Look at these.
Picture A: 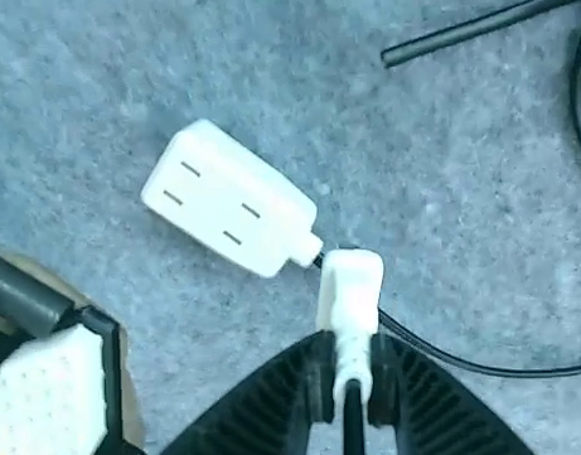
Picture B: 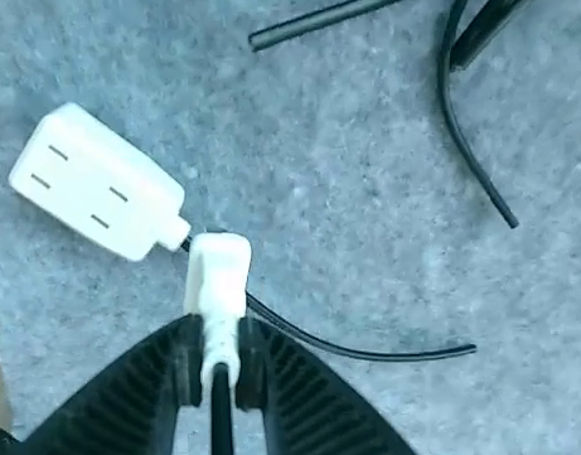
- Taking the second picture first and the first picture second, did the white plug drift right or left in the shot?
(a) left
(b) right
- (b)
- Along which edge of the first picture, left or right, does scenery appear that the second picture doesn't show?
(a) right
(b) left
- (b)
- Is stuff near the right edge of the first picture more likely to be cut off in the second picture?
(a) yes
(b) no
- (b)
